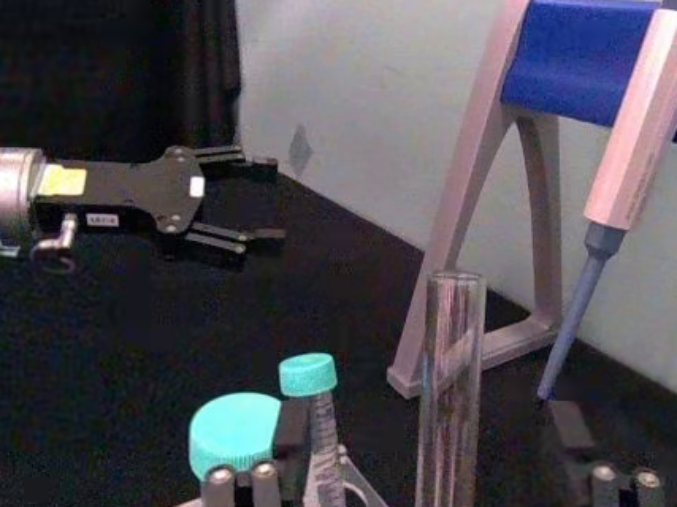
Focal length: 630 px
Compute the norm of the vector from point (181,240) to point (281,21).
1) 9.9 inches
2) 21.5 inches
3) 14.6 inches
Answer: 2)
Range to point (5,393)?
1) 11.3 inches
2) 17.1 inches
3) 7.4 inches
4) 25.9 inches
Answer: 2)
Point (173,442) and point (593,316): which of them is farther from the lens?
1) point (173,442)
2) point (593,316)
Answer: 2)
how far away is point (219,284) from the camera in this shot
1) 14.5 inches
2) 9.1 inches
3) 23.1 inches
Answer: 3)
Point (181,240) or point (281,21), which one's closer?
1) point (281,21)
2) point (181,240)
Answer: 2)
